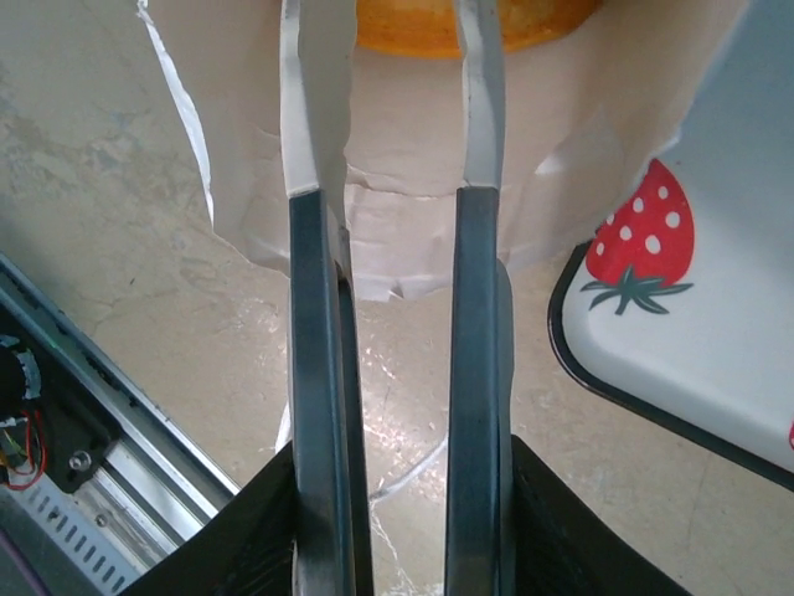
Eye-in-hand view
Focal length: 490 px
Prompt: How far does the TCP still need to travel forward to reach the level of the tray at x=713, y=373? Answer in inches.
Response: 5.8 in.

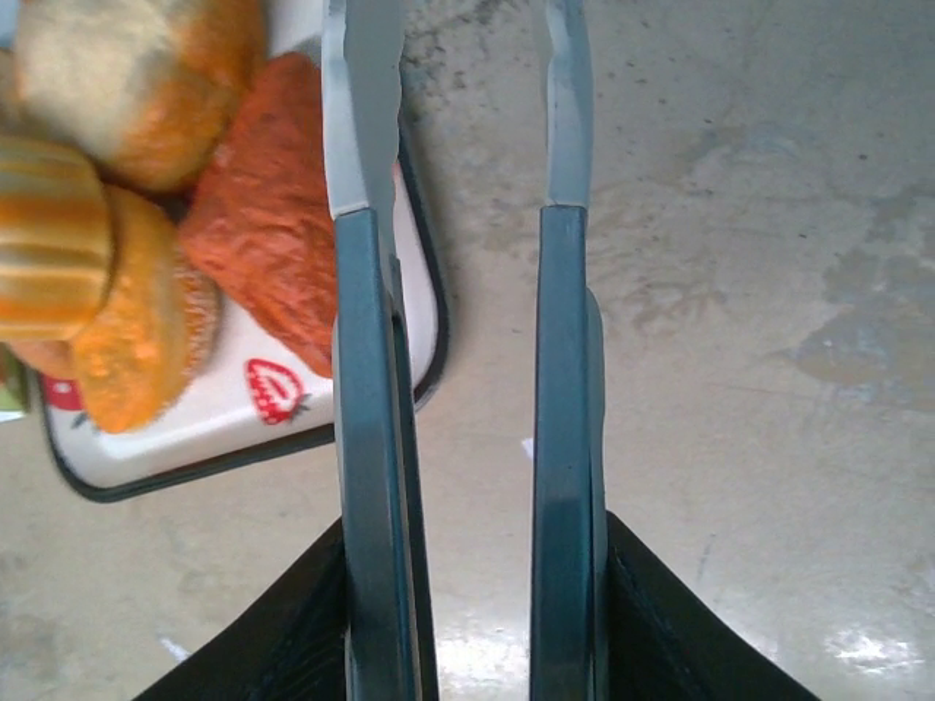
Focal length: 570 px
Prompt: How far does the TCP still need to travel forward to reach the level of the tray at x=278, y=409? Answer in inches.
Response: 6.6 in.

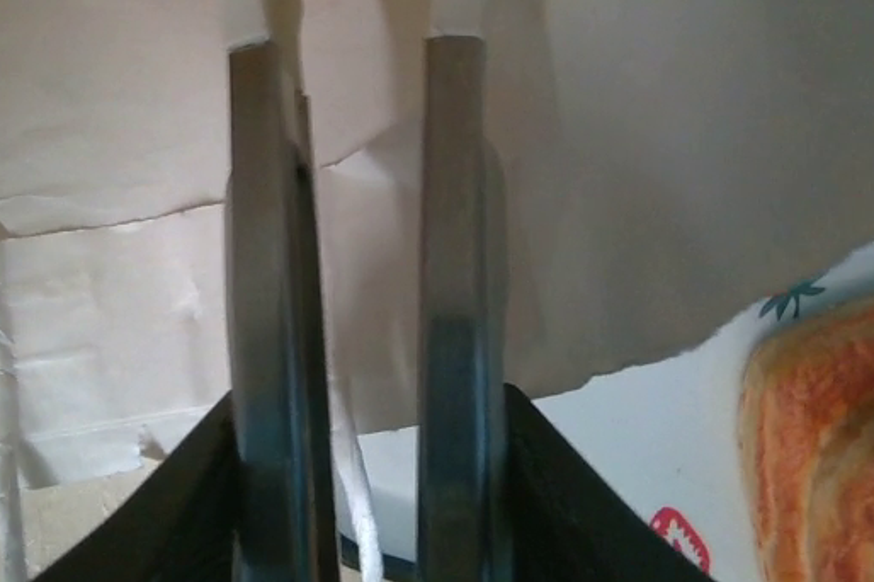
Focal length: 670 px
Prompt: How far does the TCP still need to travel forward to reach the level of the toy pastry at x=830, y=453? Answer in inches.
Response: 3.2 in.

